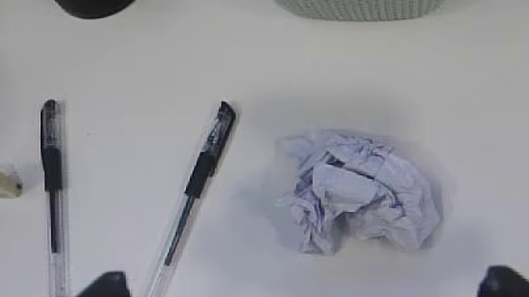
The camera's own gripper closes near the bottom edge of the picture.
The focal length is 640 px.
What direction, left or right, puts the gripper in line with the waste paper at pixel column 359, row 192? right
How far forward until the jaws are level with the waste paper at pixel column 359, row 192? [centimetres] 21.2 cm
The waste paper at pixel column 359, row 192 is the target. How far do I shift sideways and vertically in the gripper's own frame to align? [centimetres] right 3.7 cm / down 9.3 cm
